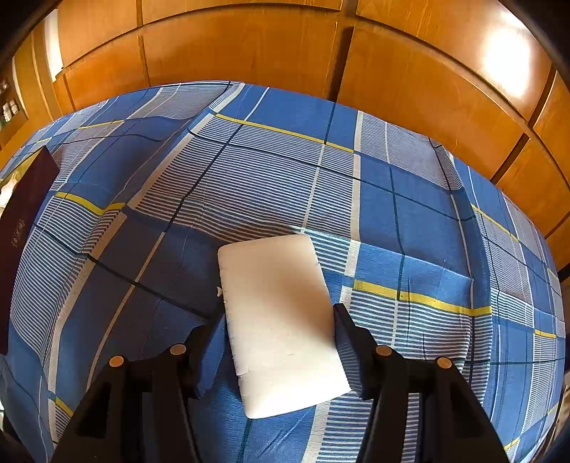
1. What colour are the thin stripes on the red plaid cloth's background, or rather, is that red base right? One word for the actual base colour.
Blue
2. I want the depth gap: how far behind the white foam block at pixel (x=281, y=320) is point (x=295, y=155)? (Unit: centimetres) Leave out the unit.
9.4
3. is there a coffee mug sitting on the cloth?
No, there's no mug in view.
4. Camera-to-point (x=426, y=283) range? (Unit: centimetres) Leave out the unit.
14.4
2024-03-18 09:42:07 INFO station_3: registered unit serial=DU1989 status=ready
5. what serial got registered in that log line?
DU1989
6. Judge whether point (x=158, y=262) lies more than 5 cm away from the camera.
Yes
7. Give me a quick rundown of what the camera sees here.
A pale rectangular block with rounded edges rests on patterned fabric, with two dark gripper fingers near it at the bottom of the view. Glossy orange-brown wood panels run along the back, and part of a dark reddish-brown object shows at the left edge.
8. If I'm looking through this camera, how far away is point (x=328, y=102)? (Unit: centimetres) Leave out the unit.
24.5
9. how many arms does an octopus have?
Eight arms
